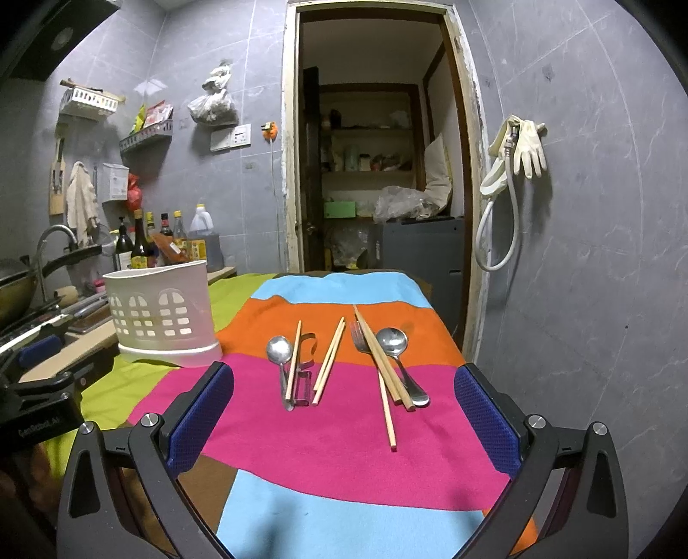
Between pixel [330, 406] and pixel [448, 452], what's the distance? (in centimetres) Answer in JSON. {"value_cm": 11.4}
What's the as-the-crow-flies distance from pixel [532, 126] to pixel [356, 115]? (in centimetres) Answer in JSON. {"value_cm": 176.1}
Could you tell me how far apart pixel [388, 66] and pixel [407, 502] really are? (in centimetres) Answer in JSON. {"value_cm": 247.9}
